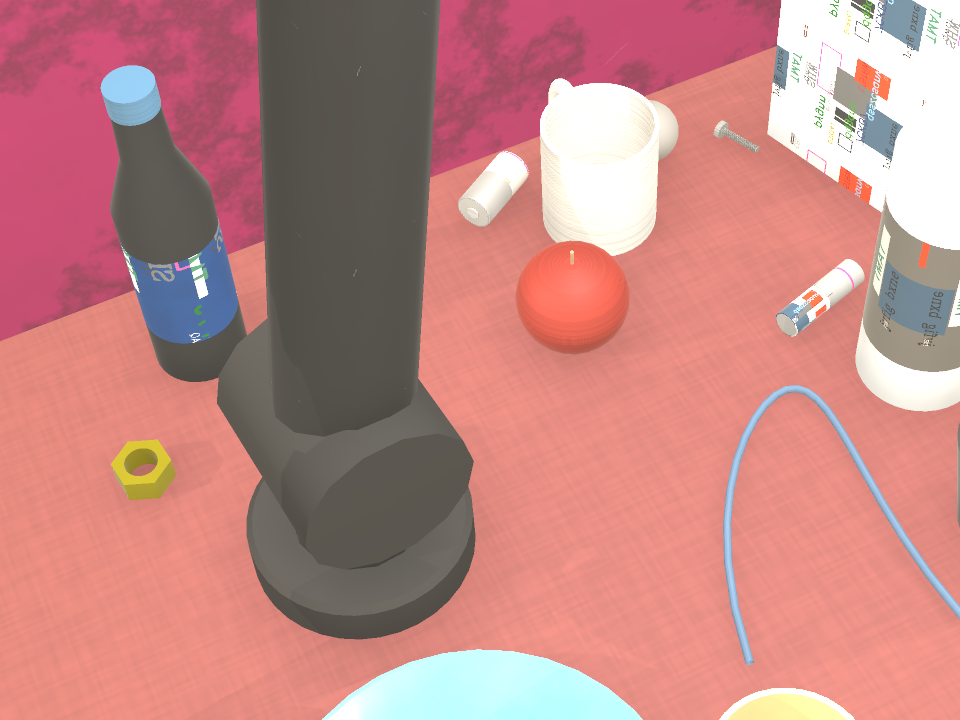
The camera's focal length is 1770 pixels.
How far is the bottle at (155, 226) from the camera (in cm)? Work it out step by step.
True size: about 5.8 cm
Edges: (119, 238), (215, 208)
Apparent size = sqrt((215 - 119)^2 + (238 - 208)^2) = 101 px
Distance from the camera = focal length * true size / apparent size = 1770 * 5.8 / 101 = 101.6 cm
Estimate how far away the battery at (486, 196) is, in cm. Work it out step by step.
True size: about 5.6 cm
Edges: (467, 219), (519, 158)
Apparent size = sqrt((519 - 467)^2 + (219 - 158)^2) = 80 px
Distance from the camera = focal length * true size / apparent size = 1770 * 5.6 / 80 = 123.9 cm
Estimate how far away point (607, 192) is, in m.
1.13
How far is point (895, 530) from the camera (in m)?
1.04
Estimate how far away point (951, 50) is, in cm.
105.1
